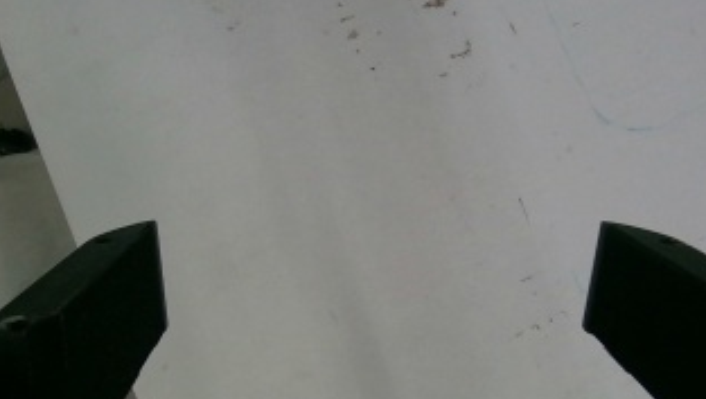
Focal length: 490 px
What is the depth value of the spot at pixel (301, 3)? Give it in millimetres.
The spot at pixel (301, 3) sits about 283 mm away.
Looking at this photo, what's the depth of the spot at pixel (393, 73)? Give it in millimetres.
285 mm, roughly.
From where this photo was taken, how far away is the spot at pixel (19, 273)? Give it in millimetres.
It's 367 mm away.
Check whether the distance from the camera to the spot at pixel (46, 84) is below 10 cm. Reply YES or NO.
NO
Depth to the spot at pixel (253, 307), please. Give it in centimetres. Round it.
I'd estimate 26 cm.
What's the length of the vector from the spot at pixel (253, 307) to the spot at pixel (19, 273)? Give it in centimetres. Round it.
Around 23 cm.
